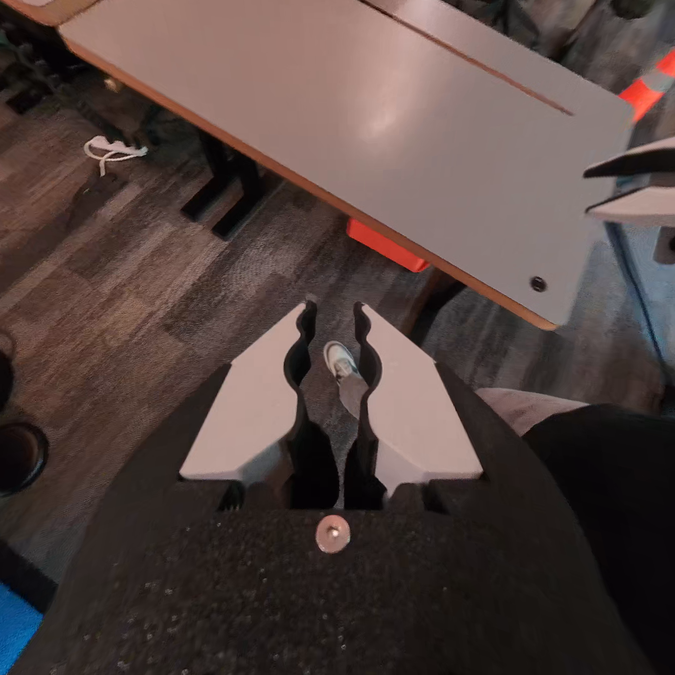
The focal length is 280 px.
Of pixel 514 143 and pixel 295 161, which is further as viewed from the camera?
pixel 514 143

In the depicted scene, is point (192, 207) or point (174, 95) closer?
point (174, 95)

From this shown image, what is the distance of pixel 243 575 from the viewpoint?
0.147 ft

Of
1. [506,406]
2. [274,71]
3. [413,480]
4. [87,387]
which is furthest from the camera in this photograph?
[87,387]

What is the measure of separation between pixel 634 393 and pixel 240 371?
1974mm

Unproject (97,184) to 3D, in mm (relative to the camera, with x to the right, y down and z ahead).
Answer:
(-1150, -737, 1359)

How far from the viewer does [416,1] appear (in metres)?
0.79

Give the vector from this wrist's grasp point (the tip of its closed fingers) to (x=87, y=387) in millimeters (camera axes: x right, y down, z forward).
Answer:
(-979, 211, 957)

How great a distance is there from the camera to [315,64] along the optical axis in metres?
0.67

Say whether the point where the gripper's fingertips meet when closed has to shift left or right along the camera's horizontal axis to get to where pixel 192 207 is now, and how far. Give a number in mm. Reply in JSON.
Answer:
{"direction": "left", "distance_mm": 692}

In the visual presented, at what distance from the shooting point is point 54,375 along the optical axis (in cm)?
110.9

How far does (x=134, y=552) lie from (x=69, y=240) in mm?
1745

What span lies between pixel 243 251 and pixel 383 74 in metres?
0.90

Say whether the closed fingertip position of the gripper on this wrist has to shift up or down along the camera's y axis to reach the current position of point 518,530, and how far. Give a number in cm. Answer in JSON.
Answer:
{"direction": "down", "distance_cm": 5.1}

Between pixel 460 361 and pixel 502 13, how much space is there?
2.40m

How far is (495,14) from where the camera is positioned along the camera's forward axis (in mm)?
1949

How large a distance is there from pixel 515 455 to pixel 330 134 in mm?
722

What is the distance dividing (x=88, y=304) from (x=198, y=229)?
563 mm

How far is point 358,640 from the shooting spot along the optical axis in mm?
39

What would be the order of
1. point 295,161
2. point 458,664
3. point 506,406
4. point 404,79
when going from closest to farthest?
1. point 458,664
2. point 506,406
3. point 295,161
4. point 404,79

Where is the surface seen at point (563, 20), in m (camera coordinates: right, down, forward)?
(1.770, -2.484, 2.219)

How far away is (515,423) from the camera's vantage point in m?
0.36

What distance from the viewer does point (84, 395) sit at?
1.10m

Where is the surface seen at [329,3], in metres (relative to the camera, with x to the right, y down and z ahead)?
(-0.021, -0.868, 0.736)

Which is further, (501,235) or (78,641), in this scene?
(501,235)

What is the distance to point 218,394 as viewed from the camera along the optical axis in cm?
8.3

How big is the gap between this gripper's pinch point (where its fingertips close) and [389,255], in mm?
1326
